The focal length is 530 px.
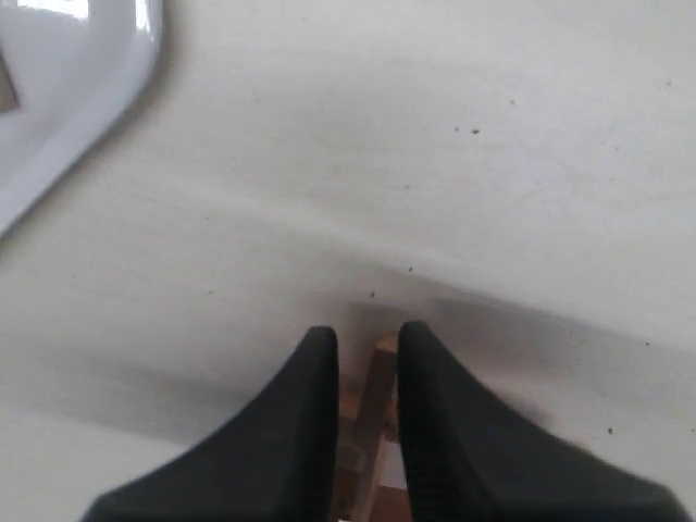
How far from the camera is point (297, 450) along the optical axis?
0.068 meters

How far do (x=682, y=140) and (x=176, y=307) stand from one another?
5.43 inches

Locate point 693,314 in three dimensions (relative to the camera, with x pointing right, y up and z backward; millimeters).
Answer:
(93, -20, -145)

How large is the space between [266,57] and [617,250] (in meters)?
0.103

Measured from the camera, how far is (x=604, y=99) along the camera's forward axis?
0.438ft

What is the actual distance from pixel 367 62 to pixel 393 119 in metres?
0.015

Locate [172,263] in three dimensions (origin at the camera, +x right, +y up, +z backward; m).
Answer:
(-0.047, -0.007, -0.144)

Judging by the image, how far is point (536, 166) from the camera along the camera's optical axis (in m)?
0.137

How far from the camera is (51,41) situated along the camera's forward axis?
0.132 meters

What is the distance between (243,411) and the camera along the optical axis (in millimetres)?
81

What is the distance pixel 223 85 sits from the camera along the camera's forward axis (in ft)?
0.440

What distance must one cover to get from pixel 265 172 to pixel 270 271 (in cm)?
2.7

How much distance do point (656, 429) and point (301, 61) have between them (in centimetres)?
14.0

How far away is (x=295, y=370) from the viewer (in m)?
0.094

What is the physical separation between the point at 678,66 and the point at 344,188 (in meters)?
0.087

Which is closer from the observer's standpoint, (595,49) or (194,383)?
(595,49)

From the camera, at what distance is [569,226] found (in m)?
0.140

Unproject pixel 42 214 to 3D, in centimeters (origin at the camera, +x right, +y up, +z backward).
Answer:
(-8.0, 0.6, -14.2)

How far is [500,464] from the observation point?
63 millimetres
